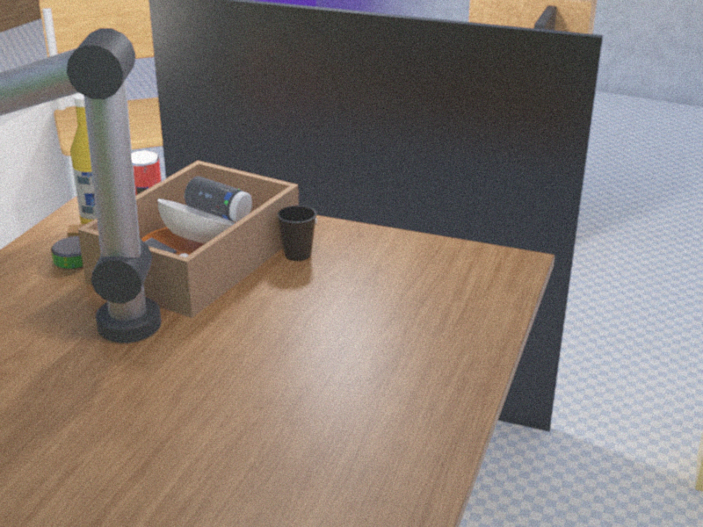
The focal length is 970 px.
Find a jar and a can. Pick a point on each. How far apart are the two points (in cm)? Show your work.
Jar: at (217, 198), depth ~ 194.3 cm
Can: at (67, 253), depth ~ 194.2 cm
Offset across the image ~ 32.1 cm
Depth offset = 194.3 - 194.2 = 0.1 cm
Total distance = sqrt(offset across the image**2 + depth offset**2) = sqrt(32.1**2 + 0.1**2) = 32.1 cm
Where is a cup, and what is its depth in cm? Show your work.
Pixel: (297, 231)
Edges: (297, 205), (297, 261)
Size in pixels = 261 - 205 = 56 px
Physical size ~ 11.6 cm
Depth = focal length * physical size / size in pixels = 970 * 11.6 / 56 = 200.9 cm
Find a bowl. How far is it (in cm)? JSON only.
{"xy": [192, 222], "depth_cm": 186.1}
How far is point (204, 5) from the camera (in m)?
2.39
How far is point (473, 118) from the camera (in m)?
2.28
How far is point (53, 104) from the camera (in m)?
3.51
